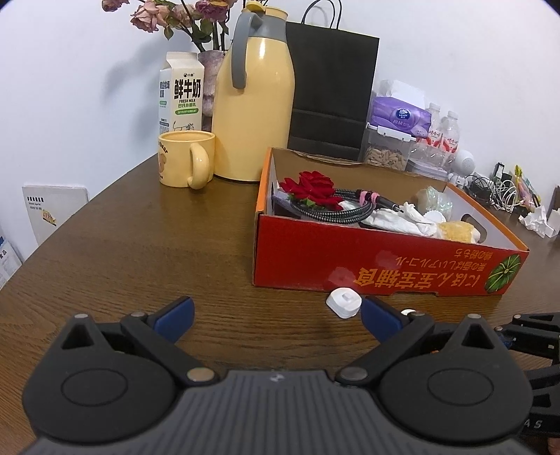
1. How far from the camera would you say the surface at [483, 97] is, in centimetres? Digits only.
53.2
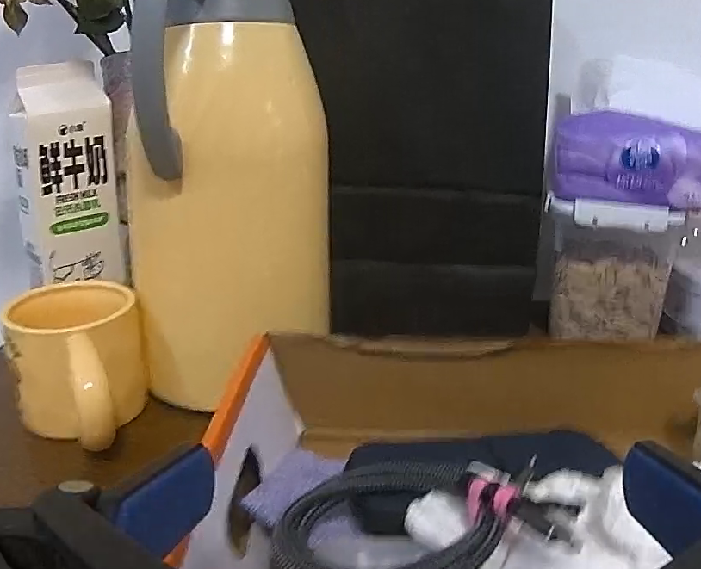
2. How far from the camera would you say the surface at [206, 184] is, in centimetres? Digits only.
37.3
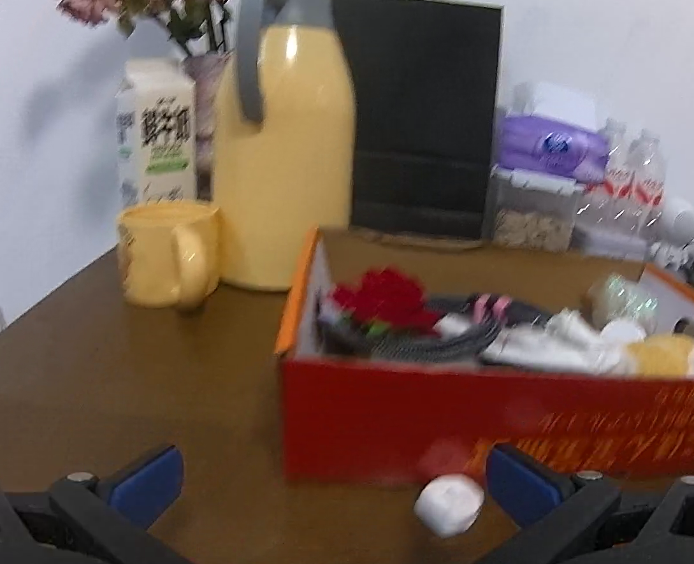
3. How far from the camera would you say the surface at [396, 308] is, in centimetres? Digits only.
24.2
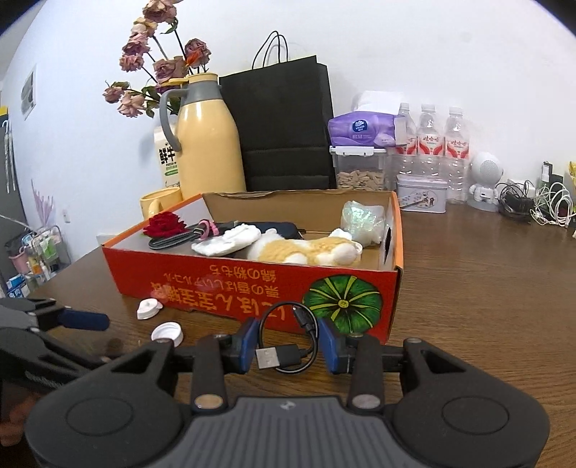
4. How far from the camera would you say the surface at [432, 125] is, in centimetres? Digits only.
48.5
